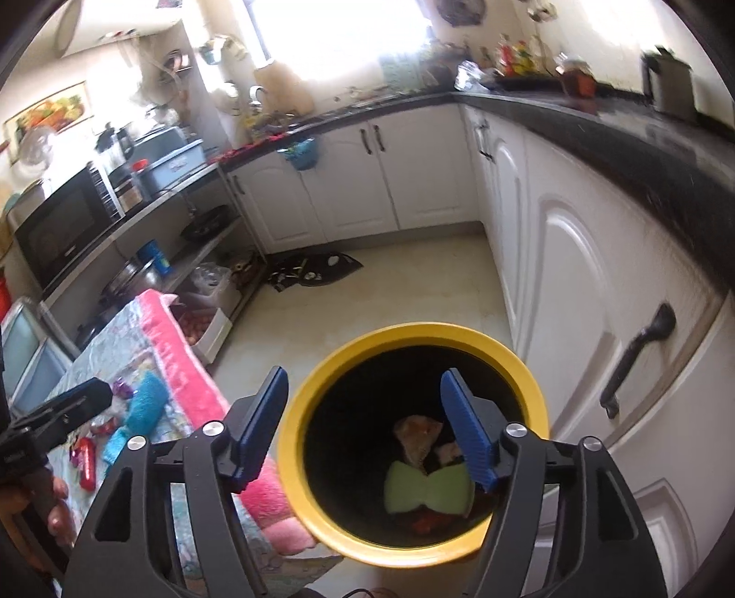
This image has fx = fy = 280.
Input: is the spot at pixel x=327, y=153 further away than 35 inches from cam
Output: yes
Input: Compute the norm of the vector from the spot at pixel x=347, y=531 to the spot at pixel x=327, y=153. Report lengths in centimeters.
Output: 134.6 centimeters
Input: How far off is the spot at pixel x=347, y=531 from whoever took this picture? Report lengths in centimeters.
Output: 18.9 centimeters
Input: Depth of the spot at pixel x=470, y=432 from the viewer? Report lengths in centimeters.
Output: 7.9 centimeters
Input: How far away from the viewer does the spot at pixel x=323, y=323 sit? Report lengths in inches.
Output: 47.1 inches
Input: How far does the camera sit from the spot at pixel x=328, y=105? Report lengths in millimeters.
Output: 1482 millimeters
